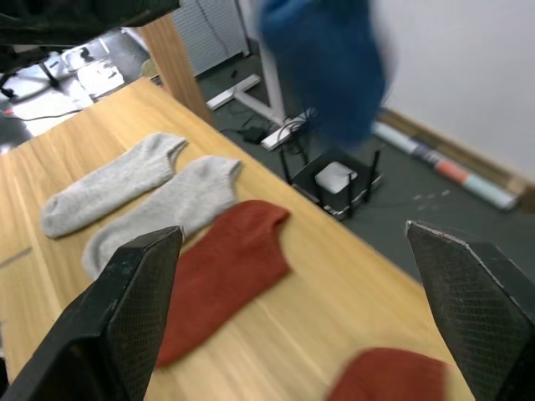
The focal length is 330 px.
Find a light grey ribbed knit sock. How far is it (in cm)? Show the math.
Position in the image: (145, 166)
Opposite edges: (42, 230), (185, 141)
Size in pixels = √((185 − 42)² + (230 − 141)²) = 168 px
Actual size ≈ 19.9 cm
Distance from the camera = focal length × actual size ÷ size in pixels = 330 × 19.9 ÷ 168 = 39.1 cm
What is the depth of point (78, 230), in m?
0.378
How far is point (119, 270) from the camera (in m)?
0.070
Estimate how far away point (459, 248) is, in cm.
7.7
